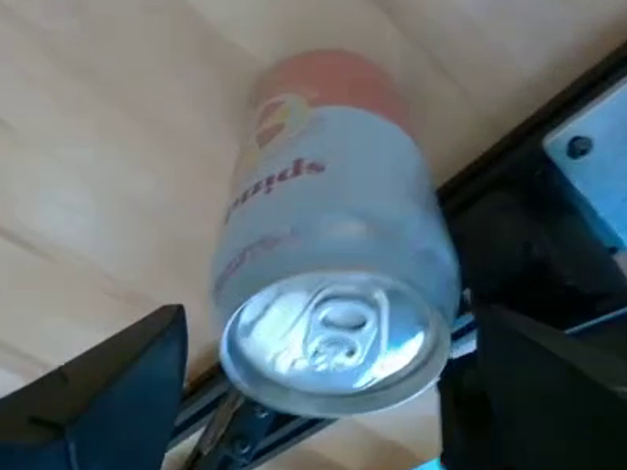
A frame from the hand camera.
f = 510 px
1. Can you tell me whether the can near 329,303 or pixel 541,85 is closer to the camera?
The can near 329,303
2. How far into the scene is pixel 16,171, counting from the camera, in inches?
9.1 in
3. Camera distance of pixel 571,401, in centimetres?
8.1 cm
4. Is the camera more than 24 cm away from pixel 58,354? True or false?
True
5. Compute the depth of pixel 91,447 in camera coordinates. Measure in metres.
0.061 m
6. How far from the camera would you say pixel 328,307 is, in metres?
0.103 m
